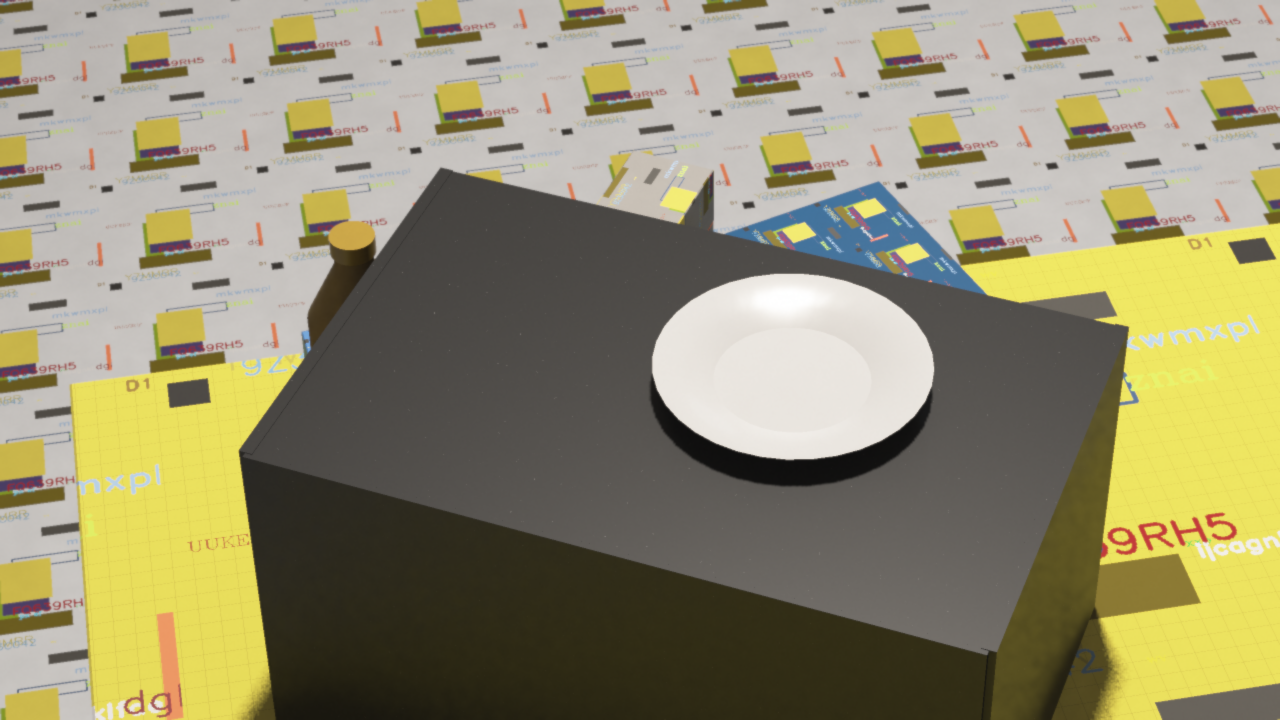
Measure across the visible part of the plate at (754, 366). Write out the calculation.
Actual span ≈ 16.5 cm
Opposite edges: (653, 366), (933, 366)
Apparent span = 933 - 653 = 280 px
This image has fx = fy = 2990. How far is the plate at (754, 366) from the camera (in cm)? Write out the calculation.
Depth = focal length * actual span / apparent span = 2990 * 16.5 / 280 = 176.2 cm
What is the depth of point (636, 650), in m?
1.717
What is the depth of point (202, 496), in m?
2.063
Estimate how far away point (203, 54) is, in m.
3.684
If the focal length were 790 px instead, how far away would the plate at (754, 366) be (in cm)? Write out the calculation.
Depth = focal length * actual span / apparent span = 790 * 16.5 / 280 = 46.6 cm
